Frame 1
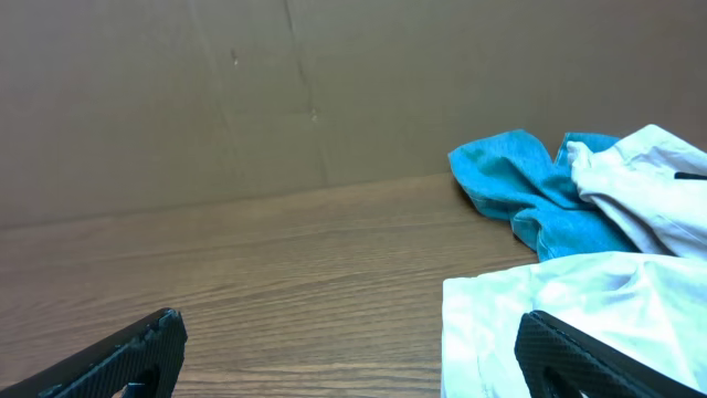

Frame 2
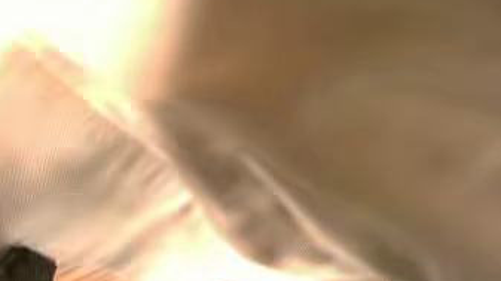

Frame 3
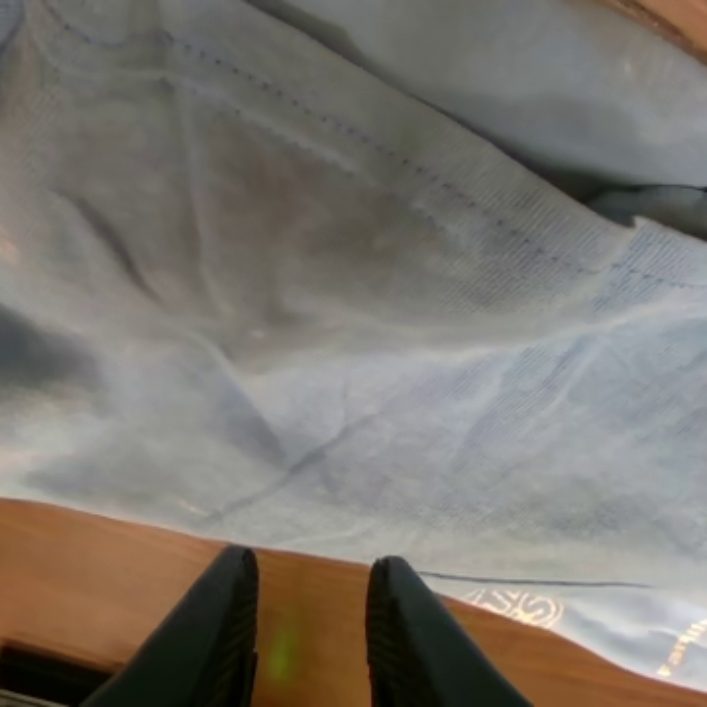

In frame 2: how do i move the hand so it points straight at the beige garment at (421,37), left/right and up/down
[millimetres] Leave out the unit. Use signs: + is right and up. 46, 34
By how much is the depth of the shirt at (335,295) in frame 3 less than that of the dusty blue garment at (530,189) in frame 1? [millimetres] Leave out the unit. 306
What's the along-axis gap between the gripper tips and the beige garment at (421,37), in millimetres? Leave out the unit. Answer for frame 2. 34
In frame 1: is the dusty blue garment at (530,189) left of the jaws No
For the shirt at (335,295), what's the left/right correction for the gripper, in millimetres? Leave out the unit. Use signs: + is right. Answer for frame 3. 4
